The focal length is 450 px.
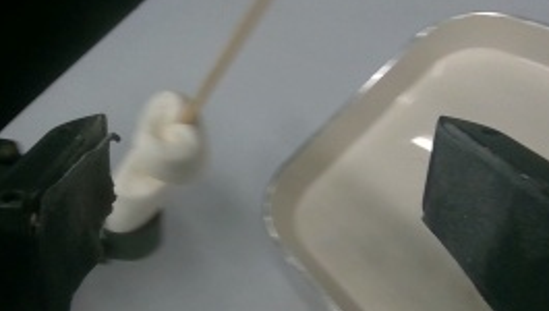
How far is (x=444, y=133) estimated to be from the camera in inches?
3.87

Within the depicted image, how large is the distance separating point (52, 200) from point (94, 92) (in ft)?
1.13

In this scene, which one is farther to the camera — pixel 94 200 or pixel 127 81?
pixel 127 81

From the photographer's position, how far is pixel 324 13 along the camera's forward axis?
11.96 inches

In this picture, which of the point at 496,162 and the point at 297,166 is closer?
the point at 496,162

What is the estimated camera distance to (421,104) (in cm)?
23.2

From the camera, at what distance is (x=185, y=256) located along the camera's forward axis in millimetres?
246

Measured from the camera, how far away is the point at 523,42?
216 millimetres

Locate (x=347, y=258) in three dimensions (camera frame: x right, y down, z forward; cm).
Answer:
(3.1, 4.5, 20.7)

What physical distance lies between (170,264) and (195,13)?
0.23m

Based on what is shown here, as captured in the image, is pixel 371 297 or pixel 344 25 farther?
pixel 344 25

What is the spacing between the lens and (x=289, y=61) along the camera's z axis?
0.29 meters

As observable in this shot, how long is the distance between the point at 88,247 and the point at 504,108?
0.630 feet

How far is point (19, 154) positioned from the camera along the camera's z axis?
174 mm

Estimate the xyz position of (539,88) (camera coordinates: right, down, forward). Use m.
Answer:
(0.116, -0.030, 0.210)

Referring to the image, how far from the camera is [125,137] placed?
0.33 metres

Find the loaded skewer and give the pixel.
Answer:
(247, 23)

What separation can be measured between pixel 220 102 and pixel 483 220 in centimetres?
23.0
